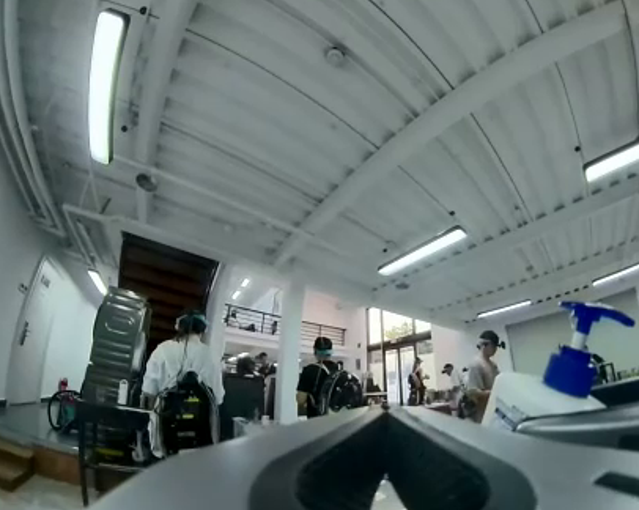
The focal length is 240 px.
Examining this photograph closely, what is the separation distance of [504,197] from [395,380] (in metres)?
3.885

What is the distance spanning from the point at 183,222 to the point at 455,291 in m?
4.287

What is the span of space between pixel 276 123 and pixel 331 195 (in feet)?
2.592

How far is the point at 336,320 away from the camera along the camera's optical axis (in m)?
4.815

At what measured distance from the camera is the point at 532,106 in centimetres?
113.0

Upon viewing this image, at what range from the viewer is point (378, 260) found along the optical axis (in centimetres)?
317.2

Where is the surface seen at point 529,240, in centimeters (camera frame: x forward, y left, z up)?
(204.1, -236.5, 26.1)

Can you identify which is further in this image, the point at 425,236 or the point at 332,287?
the point at 332,287

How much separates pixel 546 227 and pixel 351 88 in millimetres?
2465

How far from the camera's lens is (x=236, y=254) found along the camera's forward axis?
295.6cm

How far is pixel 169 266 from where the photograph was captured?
10.106 ft

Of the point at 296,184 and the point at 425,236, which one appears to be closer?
the point at 296,184

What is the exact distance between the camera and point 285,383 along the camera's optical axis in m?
2.559

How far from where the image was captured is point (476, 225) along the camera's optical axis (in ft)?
7.518

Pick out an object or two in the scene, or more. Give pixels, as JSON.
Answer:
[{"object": "bottle", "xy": [545, 394]}]

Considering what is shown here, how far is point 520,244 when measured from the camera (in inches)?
84.36

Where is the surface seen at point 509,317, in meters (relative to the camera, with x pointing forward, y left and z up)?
(3.510, -3.641, -1.154)

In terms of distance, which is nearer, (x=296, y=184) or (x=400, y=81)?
(x=400, y=81)
